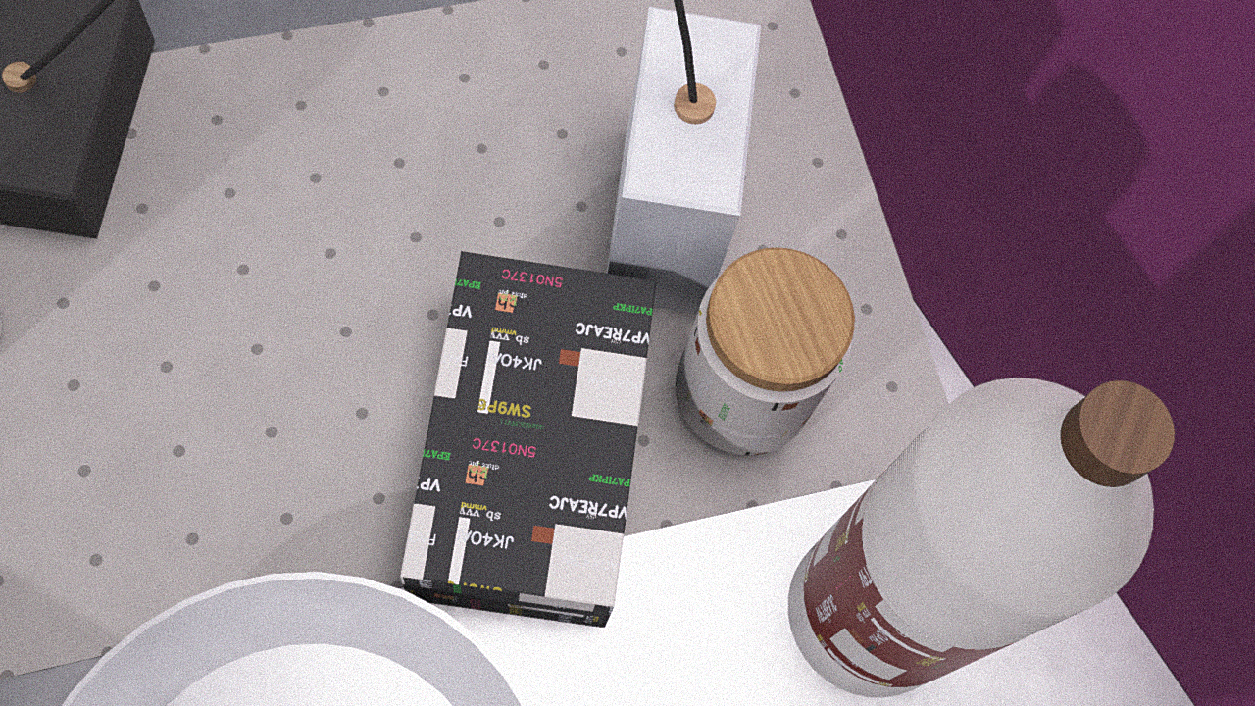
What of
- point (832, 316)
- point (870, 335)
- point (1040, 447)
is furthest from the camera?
point (870, 335)

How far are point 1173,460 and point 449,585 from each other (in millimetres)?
570

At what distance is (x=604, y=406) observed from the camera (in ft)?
2.245

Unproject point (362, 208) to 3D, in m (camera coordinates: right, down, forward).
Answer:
(-0.146, -0.080, 0.775)

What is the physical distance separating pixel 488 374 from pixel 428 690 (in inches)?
6.18

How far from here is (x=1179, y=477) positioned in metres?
0.986

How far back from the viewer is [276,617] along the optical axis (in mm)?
672

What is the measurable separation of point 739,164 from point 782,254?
0.047 meters

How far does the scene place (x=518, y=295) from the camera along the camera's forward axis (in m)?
0.701

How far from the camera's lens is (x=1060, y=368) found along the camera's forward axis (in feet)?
3.470

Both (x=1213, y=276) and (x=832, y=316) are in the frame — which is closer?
(x=832, y=316)

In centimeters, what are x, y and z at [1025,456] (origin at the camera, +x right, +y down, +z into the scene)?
(13.1, 3.4, 46.3)

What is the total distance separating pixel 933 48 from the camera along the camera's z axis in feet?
3.307

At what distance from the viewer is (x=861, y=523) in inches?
22.82

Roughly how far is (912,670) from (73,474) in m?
0.422

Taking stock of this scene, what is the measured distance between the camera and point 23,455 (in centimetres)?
70.9

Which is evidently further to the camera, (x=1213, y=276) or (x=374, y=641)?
(x=1213, y=276)
